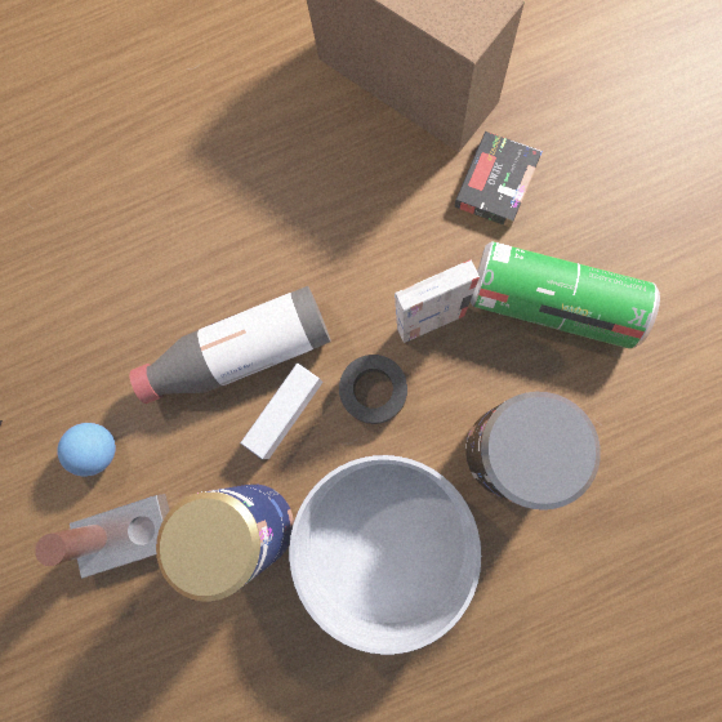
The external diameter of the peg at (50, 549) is 0.022 m.
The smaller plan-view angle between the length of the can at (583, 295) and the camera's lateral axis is 17°.
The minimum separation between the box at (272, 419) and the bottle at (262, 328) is 0.006 m.
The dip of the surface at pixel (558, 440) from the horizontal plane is 0°.
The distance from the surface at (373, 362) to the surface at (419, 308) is 0.090 m.
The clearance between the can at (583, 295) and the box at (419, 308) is 0.005 m.
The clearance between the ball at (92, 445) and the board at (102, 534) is 0.031 m.
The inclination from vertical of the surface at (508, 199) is 90°.
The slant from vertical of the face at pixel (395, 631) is 5°.
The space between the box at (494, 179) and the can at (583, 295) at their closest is 0.029 m.
